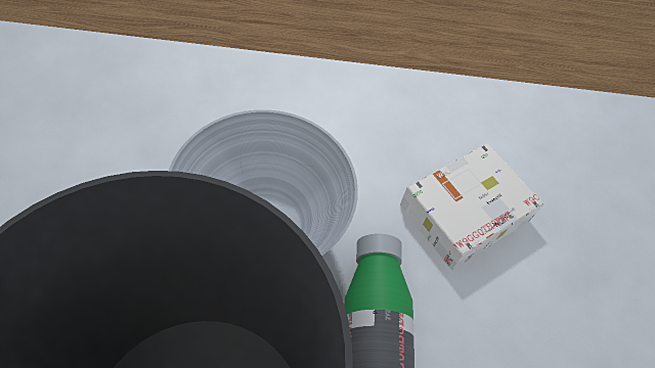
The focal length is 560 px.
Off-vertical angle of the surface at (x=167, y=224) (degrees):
0
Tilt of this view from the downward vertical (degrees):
32
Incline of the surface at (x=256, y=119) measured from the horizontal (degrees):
72
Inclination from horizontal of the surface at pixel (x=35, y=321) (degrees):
89
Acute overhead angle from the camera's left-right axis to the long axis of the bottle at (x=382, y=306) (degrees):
87
